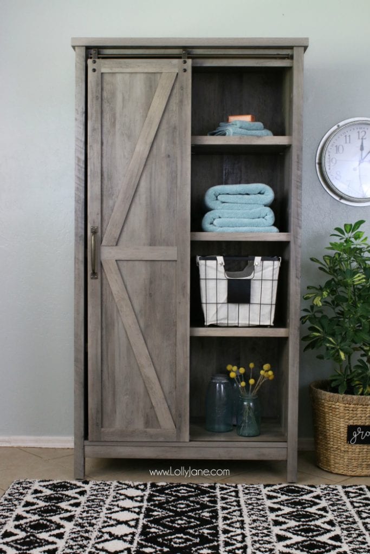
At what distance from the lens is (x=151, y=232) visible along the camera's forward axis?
8.91 ft

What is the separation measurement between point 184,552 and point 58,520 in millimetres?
542

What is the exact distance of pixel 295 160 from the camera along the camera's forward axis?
2699mm

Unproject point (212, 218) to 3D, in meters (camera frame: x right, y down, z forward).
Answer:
(0.13, -0.28, 2.78)

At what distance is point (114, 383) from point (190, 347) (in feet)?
1.99

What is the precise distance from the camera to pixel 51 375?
3.30 metres

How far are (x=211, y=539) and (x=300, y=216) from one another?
1.43 m

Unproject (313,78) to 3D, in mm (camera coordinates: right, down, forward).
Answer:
(701, -1079, 3193)

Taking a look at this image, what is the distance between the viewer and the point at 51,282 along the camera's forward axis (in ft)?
10.7

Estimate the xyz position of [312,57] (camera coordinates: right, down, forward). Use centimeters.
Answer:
(69, -119, 318)

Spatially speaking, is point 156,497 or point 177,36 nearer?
point 156,497

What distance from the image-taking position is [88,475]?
2.83m

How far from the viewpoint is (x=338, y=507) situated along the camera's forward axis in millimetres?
2461

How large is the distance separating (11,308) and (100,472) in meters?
1.04

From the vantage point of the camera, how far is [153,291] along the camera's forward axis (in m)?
2.73

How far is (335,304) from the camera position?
296cm

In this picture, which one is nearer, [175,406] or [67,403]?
[175,406]

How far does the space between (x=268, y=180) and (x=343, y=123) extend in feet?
1.68

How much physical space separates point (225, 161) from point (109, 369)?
1.26 meters

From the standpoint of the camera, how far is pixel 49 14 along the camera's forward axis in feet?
10.4

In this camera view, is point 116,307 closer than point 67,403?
Yes
